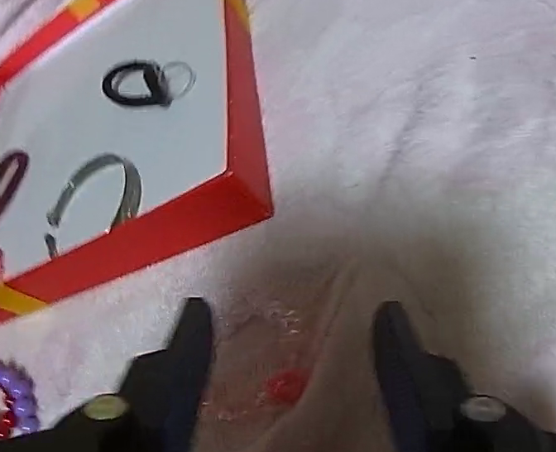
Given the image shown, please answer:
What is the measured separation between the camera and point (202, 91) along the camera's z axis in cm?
24.8

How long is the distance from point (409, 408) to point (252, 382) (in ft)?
0.27

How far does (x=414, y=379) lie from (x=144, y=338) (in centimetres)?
12.9

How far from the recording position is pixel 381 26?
222 millimetres

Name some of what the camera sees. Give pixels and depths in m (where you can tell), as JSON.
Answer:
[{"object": "red-rimmed tray", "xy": [238, 208], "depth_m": 0.184}, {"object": "clear pink bracelet", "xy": [274, 356]}]

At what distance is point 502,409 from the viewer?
0.254 feet

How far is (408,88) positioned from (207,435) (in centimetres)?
15.2

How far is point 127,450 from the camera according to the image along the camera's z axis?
0.08m

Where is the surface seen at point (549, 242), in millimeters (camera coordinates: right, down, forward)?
(81, 7, 137)

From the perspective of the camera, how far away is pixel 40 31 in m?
0.38

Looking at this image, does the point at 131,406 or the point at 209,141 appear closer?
the point at 131,406

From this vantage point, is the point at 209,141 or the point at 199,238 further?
the point at 209,141

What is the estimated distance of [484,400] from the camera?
8.0cm

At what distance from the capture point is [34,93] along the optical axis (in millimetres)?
369

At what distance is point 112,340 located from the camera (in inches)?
7.80

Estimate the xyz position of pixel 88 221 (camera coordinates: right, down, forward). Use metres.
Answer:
(-0.094, -0.001, 0.241)

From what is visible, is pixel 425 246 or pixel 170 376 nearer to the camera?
pixel 170 376

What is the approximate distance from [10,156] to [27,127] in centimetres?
3.3
